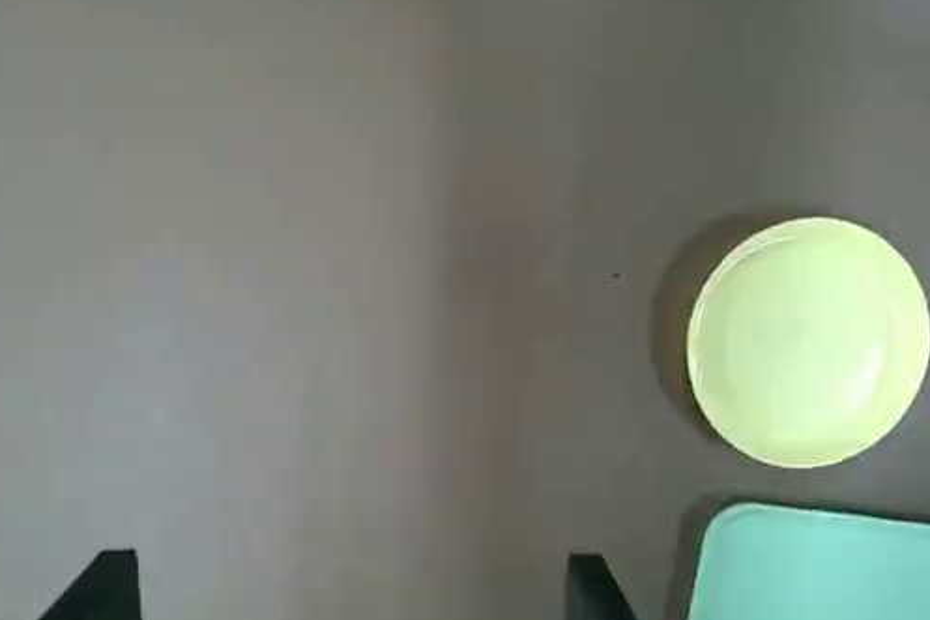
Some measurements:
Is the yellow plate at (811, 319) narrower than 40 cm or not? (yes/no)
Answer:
Yes.
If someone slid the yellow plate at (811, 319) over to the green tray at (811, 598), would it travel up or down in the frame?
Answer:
down
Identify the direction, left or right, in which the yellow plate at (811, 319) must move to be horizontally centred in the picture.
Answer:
left
